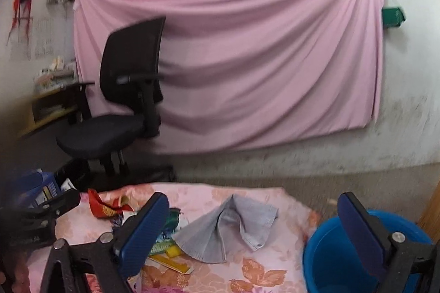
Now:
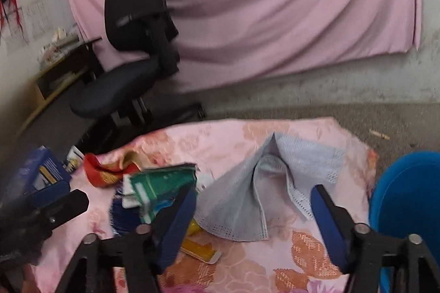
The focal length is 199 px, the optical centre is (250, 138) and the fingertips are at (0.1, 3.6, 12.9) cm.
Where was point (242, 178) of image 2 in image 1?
[209, 222]
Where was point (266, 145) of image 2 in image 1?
[227, 202]
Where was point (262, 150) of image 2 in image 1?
[224, 205]
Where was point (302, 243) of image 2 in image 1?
[249, 265]
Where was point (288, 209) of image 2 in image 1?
[240, 245]
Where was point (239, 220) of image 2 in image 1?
[207, 249]
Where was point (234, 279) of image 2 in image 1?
[202, 284]
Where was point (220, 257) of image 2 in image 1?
[193, 271]
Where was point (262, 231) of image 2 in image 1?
[222, 257]
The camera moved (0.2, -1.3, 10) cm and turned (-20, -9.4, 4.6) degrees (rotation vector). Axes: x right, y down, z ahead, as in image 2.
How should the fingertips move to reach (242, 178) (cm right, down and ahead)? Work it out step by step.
In image 1: (209, 222)
Lens distortion: too large to triangulate
Depth by eye ~ 16.0 cm
Right of the camera = (x - centre x) * depth / focal length = (242 - 250) * 16.0 / 199 = -0.6 cm
Down from the camera = (y - centre y) * depth / focal length = (178 - 138) * 16.0 / 199 = 3.2 cm
From the fingertips = (right, down, depth) - fingertips = (-0.6, 3.2, 16.0) - (0.1, 3.6, 12.9) = (-0.7, -0.4, 3.1) cm
Would the fingertips close on that exact spot? no
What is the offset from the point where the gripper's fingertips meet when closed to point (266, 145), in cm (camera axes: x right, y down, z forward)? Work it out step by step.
In image 1: (227, 202)
Lens distortion: too large to triangulate
Depth by eye ~ 16.3 cm
Right of the camera = (x - centre x) * depth / focal length = (266 - 250) * 16.3 / 199 = 1.3 cm
Down from the camera = (y - centre y) * depth / focal length = (145 - 138) * 16.3 / 199 = 0.6 cm
From the fingertips = (right, down, depth) - fingertips = (1.3, 0.6, 16.3) - (0.1, 3.6, 12.9) = (1.2, -3.0, 3.4) cm
Would the fingertips close on that exact spot? no
